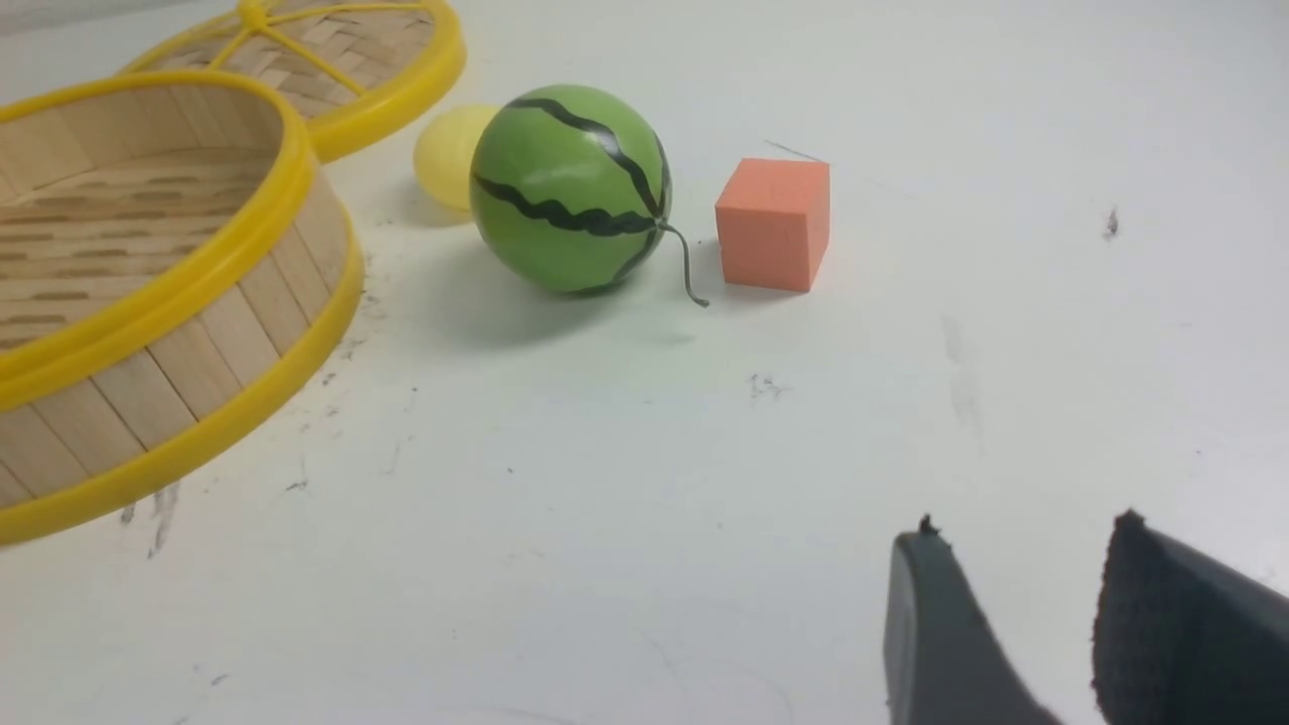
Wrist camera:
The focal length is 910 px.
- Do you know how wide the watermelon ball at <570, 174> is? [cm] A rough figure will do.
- 7 centimetres
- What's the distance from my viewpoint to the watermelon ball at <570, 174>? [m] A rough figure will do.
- 0.32 metres
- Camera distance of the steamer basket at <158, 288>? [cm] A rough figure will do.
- 29 centimetres
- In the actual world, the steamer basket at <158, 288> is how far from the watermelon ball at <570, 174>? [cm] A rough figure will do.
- 14 centimetres
